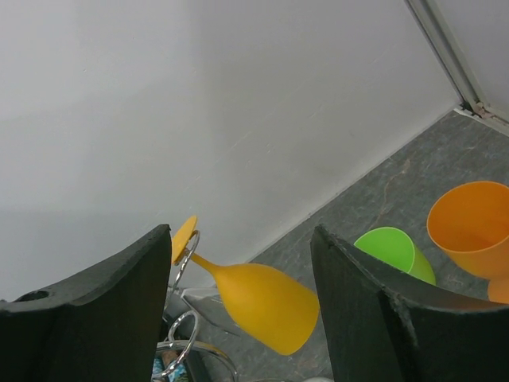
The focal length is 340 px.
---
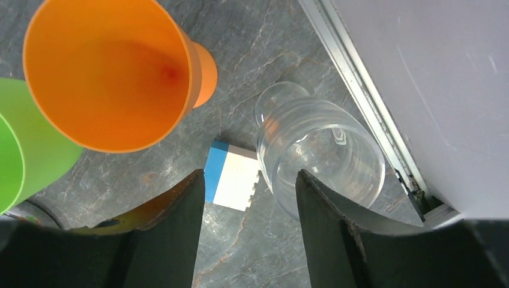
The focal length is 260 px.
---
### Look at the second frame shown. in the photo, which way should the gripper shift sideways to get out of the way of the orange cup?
right

